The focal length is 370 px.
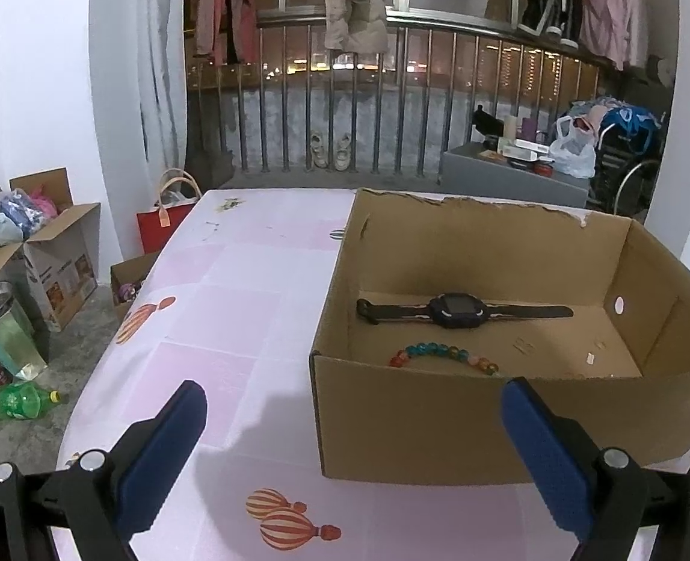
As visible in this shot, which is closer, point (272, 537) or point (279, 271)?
point (272, 537)

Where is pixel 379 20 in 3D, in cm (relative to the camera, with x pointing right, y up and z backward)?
(16.3, 128.7, -149.5)

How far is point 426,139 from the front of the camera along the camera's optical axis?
224.4cm

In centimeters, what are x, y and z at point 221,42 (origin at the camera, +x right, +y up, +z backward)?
(-62.0, 118.1, -148.9)

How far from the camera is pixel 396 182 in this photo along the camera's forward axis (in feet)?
7.24

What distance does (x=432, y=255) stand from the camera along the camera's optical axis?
0.36 meters

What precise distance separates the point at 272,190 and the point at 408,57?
1.86 metres

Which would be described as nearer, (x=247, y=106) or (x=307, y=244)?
(x=307, y=244)

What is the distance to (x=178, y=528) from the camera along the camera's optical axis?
0.18m

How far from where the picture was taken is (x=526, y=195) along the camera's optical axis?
1.15m

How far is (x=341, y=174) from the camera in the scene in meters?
2.31

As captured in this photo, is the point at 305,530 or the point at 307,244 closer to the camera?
the point at 305,530

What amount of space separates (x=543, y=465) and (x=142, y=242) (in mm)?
1456

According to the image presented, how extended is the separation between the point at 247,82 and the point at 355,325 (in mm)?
2295

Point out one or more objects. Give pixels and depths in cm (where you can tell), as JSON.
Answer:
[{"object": "black watch", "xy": [458, 311], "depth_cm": 33.9}, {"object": "beaded bracelet", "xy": [443, 357]}, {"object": "table", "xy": [244, 320], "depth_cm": 35.2}, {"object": "cardboard box", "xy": [412, 428], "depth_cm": 17.2}]

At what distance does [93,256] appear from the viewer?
1162mm

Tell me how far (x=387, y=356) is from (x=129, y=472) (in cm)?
26.5

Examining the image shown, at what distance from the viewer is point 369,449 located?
0.616ft
